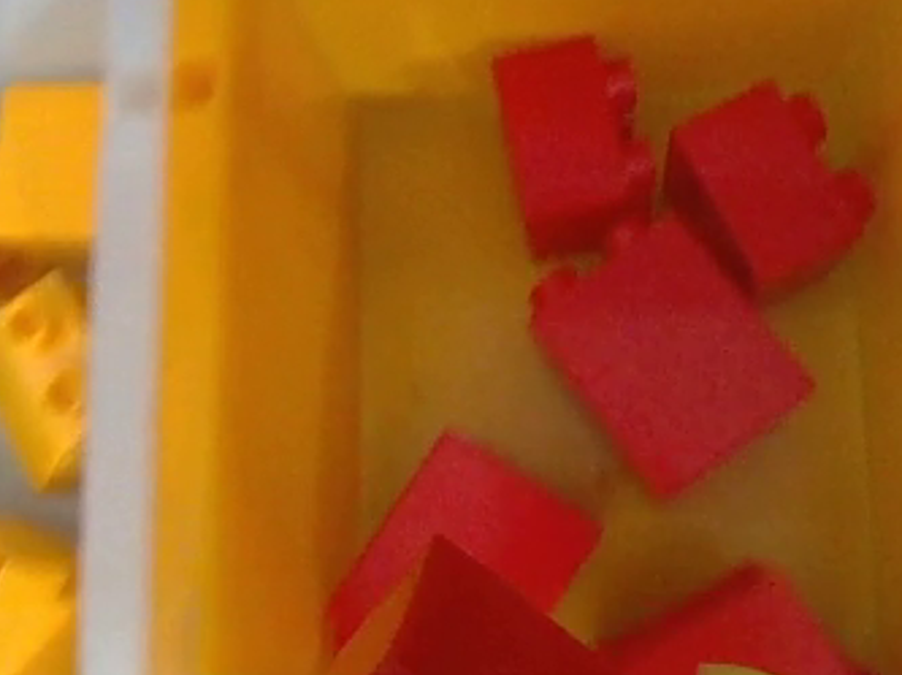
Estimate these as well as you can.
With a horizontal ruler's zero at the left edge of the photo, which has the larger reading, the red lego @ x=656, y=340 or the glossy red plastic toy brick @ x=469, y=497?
The red lego.
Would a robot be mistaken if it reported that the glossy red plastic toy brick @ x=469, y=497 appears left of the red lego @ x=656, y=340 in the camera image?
No.
